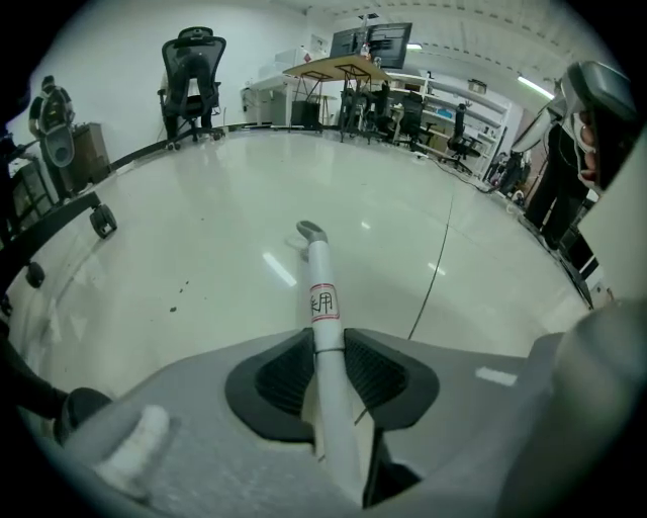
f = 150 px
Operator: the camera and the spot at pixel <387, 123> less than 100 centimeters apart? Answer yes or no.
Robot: no
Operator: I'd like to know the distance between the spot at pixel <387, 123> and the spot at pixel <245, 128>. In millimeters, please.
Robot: 2748
